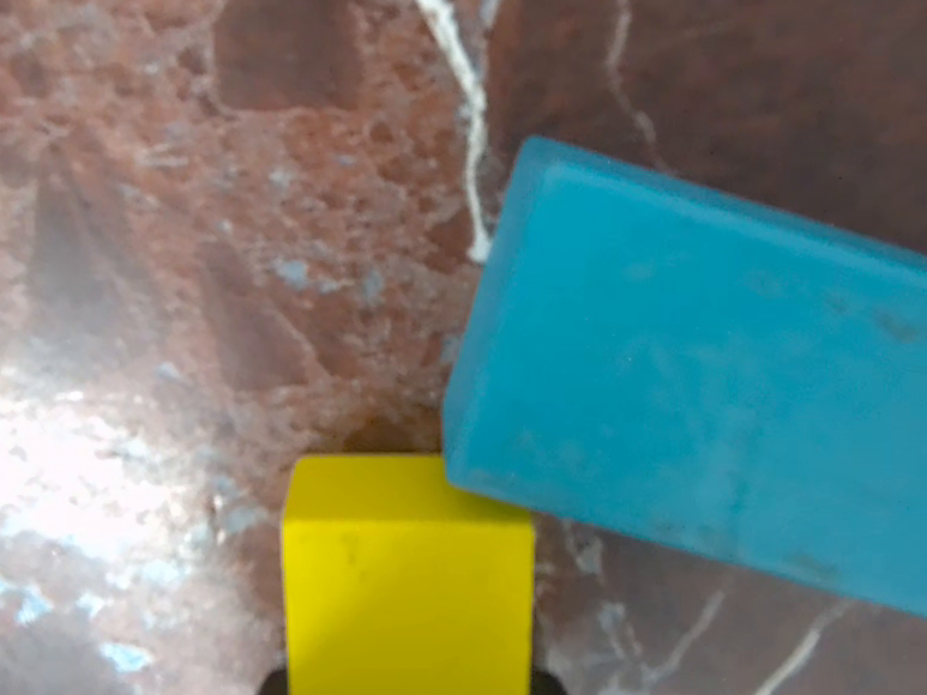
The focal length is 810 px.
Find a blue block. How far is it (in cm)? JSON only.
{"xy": [738, 385], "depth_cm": 7.1}
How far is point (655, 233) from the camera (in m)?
0.068
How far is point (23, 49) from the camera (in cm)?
7.9
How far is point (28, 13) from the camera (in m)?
0.079
